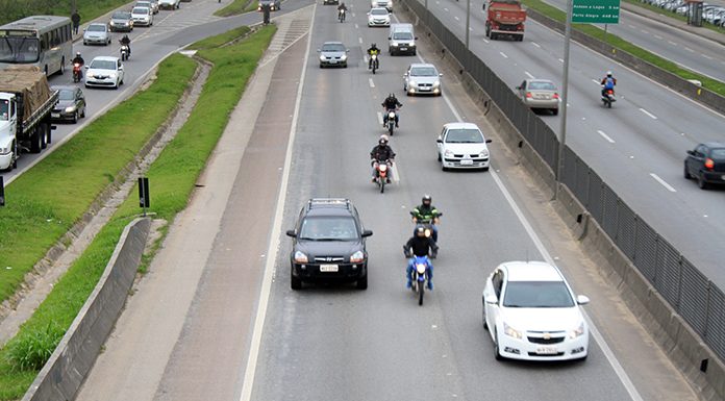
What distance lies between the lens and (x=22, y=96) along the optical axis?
4206cm

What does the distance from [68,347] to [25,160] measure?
1027 inches

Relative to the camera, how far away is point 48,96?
4688cm

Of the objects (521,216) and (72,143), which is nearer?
(521,216)

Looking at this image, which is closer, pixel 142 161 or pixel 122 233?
pixel 122 233

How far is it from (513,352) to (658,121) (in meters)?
33.9

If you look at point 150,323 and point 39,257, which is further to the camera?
point 39,257

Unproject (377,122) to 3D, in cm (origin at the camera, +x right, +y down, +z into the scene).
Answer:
(64, -333, 5084)

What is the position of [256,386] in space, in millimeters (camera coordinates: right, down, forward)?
(-1737, 3063, 19609)

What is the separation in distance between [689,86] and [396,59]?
1901 centimetres

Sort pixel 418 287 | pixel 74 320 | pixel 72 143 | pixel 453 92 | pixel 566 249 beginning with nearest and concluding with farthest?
pixel 74 320 < pixel 418 287 < pixel 566 249 < pixel 72 143 < pixel 453 92

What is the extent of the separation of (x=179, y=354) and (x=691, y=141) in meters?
31.0

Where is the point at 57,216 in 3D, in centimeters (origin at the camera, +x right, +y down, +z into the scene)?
(-887, 45, 3475)

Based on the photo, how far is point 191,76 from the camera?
68.0 m

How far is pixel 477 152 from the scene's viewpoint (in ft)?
130

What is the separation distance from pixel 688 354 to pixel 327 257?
25.9 feet

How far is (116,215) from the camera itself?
35469mm

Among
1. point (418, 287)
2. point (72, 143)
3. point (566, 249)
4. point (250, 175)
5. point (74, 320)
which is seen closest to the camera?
point (74, 320)

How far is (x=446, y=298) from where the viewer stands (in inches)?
988

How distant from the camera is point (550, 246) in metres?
29.7

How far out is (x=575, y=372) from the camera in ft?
66.0

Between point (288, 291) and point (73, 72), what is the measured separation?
43.4 meters

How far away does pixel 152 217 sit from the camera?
3316 cm
